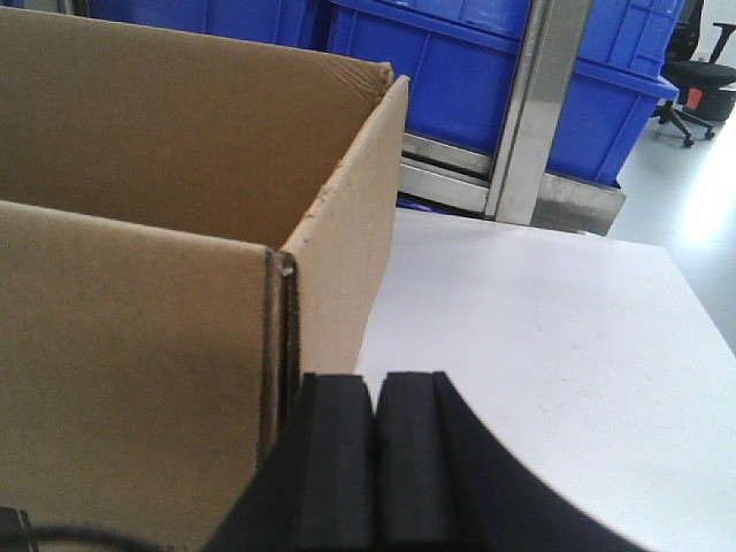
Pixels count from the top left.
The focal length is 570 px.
the point at (205, 488) observed depth: 17cm.
the point at (496, 513) depth: 7cm.
depth of the point at (189, 332): 15cm.
the point at (338, 266) depth from viewpoint: 20cm.
distant one of the point at (145, 391), the point at (673, 496): The point at (673, 496).
the point at (266, 423) distance to camera: 15cm.
